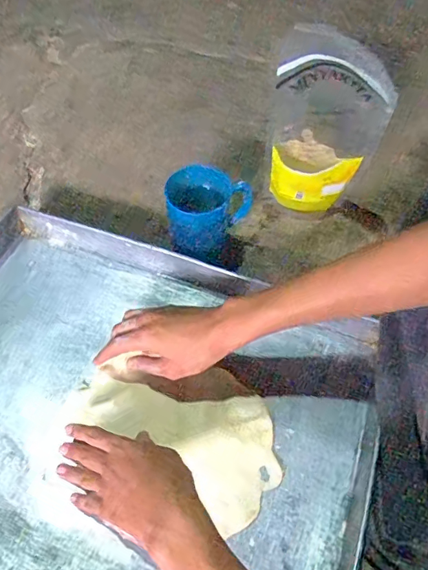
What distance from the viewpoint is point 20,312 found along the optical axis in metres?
0.566

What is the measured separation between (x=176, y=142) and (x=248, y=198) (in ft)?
0.748

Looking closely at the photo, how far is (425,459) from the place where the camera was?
42.9 centimetres

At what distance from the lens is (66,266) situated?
0.602 meters

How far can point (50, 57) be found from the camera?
85.1 cm

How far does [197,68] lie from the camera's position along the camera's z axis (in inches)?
33.55

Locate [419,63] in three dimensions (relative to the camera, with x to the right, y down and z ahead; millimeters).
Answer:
(193, -209, 440)

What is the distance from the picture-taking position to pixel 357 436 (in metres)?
0.506

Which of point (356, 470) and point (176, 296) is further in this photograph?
point (176, 296)

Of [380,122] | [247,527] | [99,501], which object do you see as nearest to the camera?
[99,501]

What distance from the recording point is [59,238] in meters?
0.611

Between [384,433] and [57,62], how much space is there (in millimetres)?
823

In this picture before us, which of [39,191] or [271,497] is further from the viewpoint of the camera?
[39,191]

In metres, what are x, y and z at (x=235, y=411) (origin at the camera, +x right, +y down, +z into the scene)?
(0.024, 0.142, 0.512)

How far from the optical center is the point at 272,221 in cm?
66.5

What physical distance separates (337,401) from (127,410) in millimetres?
240

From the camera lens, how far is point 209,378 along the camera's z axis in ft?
1.735

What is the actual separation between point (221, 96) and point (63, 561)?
0.723 metres

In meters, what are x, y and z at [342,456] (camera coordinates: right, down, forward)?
(0.137, 0.184, 0.494)

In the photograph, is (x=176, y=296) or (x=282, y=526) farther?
(x=176, y=296)

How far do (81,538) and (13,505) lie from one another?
0.079m

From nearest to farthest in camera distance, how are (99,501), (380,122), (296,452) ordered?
(99,501)
(296,452)
(380,122)

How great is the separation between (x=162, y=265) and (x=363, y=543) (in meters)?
0.367
